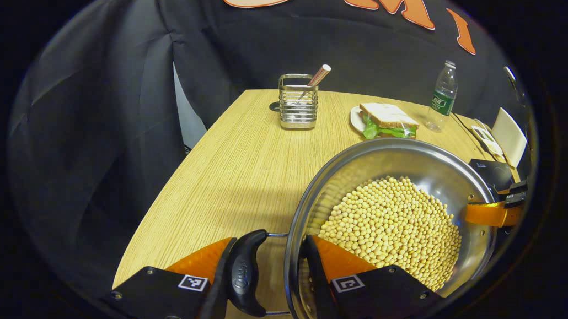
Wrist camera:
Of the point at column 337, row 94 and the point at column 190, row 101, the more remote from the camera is the point at column 190, row 101.
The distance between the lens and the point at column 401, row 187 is 7.4 in.
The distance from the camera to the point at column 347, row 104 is 17.1 in.
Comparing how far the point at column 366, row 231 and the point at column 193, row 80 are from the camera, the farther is the point at column 193, row 80.
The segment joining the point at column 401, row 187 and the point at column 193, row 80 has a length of 28.9 in.
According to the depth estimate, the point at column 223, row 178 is 9.1 in from the camera.
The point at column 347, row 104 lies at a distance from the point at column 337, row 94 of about 3.3 in.
